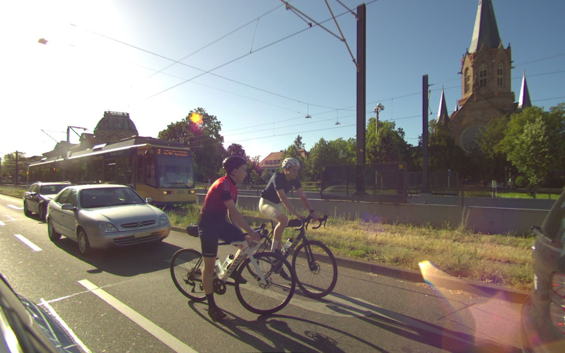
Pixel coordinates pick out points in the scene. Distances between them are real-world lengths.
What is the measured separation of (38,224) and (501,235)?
14.6 meters

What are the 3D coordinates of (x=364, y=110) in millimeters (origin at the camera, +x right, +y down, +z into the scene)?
(2963, -2153, 10048)

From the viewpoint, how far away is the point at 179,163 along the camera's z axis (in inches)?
568

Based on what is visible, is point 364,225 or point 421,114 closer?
point 364,225

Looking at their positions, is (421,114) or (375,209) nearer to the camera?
(375,209)

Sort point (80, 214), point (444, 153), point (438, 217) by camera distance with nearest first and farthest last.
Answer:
point (80, 214) < point (438, 217) < point (444, 153)

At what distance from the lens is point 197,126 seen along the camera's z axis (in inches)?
2782

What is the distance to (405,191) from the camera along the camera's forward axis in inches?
347

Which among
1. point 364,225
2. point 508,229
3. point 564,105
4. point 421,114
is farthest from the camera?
point 564,105

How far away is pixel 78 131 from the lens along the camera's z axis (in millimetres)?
24043

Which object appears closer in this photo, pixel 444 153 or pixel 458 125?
pixel 444 153

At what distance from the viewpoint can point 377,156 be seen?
34.6 meters

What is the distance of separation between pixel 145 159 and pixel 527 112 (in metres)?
59.7

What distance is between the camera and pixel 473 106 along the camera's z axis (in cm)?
7671

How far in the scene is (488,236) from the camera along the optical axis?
708 cm

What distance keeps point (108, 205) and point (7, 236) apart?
3.53m

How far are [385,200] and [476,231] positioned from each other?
2.46 meters

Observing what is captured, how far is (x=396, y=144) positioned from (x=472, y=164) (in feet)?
116

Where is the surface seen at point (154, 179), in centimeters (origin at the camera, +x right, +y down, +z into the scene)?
(-583, 19, 1378)

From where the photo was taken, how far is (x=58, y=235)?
7.51 m

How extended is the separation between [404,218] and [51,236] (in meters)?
9.83

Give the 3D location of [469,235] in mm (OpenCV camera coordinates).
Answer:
(4588, 1409, 7046)

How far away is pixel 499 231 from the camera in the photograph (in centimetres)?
734
